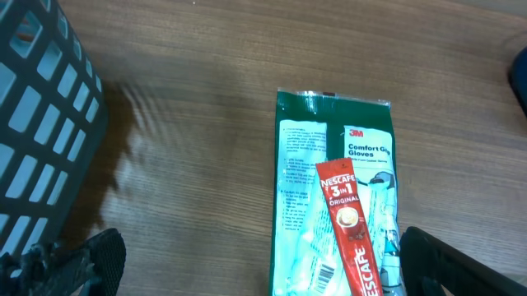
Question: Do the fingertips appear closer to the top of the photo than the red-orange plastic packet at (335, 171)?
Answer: no

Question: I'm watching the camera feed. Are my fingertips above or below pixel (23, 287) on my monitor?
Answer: above

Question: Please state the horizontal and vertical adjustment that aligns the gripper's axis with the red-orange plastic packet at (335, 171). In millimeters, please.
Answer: right: 64 millimeters, down: 51 millimeters

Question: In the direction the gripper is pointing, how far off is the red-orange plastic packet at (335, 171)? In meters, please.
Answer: 0.134 meters

